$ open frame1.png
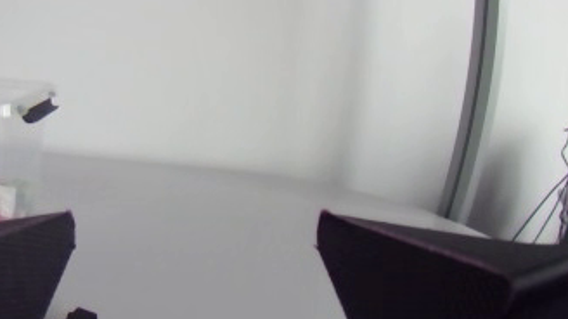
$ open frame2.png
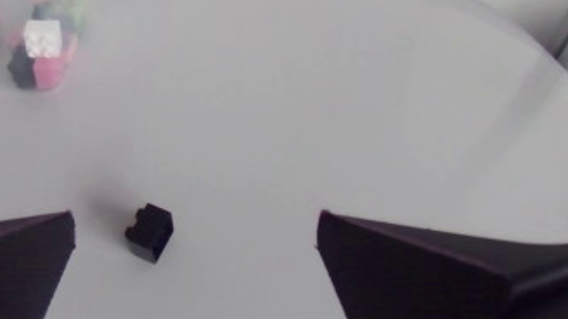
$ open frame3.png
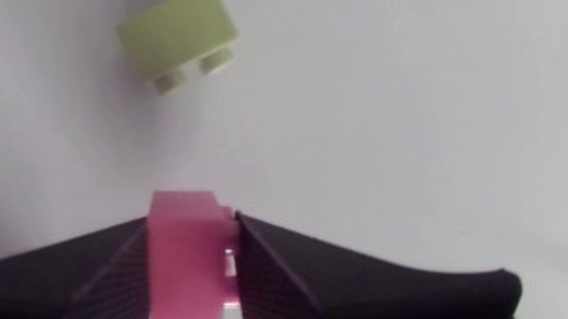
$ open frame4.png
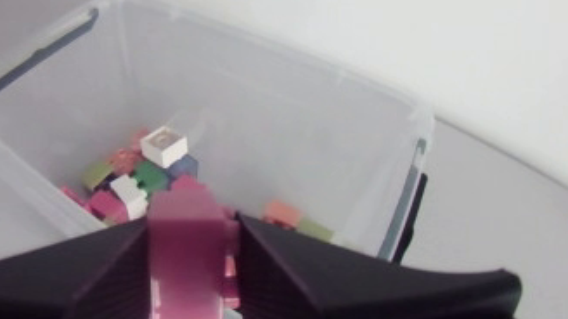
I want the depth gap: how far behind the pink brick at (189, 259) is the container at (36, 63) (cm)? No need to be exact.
16 centimetres
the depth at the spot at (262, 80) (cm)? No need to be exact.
29 centimetres
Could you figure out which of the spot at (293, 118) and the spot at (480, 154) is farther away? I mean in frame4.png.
the spot at (480, 154)
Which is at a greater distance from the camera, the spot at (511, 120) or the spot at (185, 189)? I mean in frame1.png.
the spot at (511, 120)
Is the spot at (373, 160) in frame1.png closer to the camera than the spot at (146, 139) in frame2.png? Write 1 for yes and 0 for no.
0
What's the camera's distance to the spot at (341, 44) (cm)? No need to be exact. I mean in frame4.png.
53 centimetres
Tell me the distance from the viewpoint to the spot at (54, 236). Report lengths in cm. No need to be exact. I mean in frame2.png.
8 centimetres
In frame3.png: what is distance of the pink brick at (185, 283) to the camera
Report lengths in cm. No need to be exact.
9 centimetres
